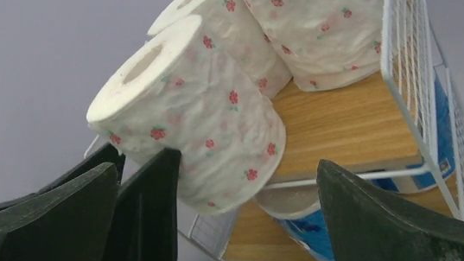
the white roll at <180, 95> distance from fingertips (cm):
7.3
